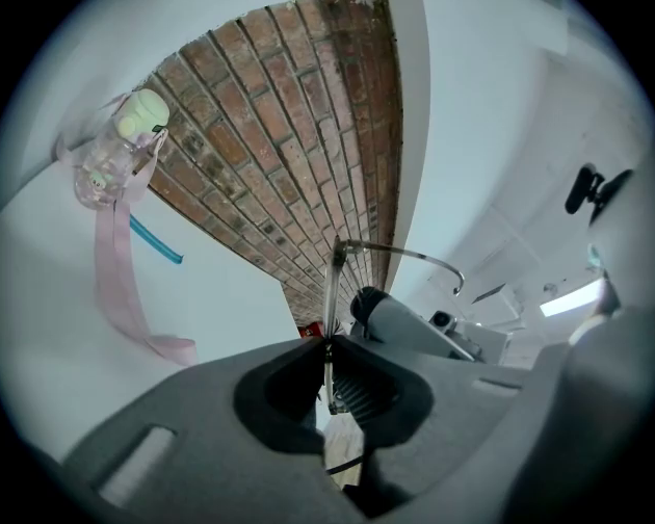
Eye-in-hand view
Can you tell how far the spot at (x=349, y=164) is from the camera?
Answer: 48.2 centimetres
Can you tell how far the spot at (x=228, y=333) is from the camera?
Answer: 30.2 centimetres
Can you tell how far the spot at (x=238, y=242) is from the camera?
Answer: 48.8 centimetres
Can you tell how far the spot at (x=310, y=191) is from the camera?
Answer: 49.1 centimetres
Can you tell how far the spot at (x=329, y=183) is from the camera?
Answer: 50.2 centimetres
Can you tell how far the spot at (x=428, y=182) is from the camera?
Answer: 51.3 centimetres
